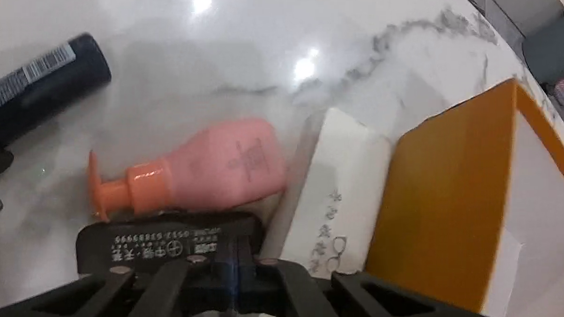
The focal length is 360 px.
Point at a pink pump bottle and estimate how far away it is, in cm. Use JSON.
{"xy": [226, 164], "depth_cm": 17.4}
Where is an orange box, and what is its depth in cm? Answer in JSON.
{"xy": [476, 201], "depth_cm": 14.3}
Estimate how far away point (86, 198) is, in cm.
19.0
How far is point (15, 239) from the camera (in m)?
0.173
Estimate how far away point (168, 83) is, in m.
0.222
